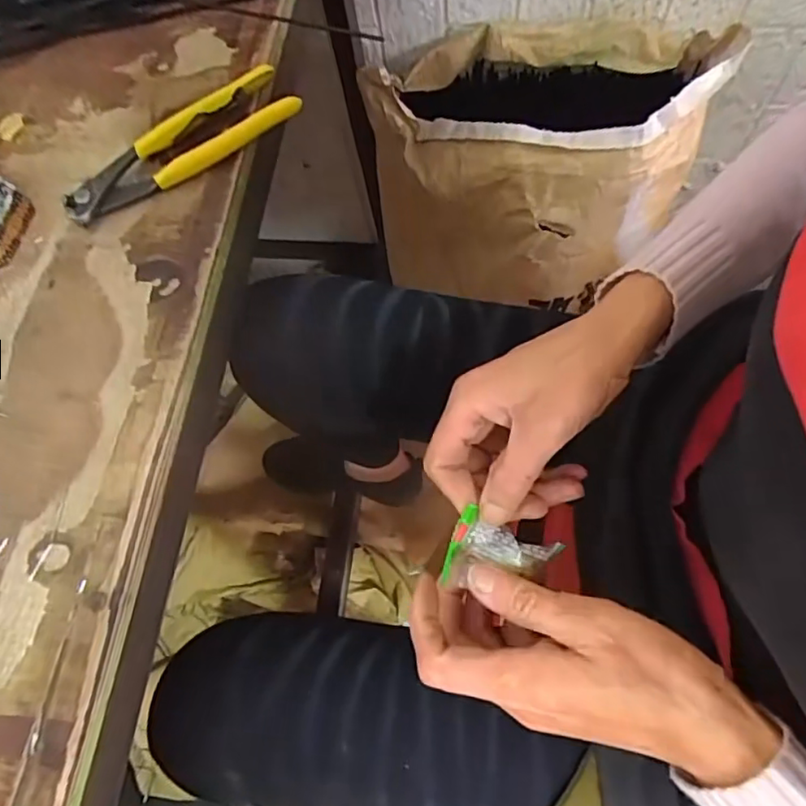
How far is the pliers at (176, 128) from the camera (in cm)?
38.4
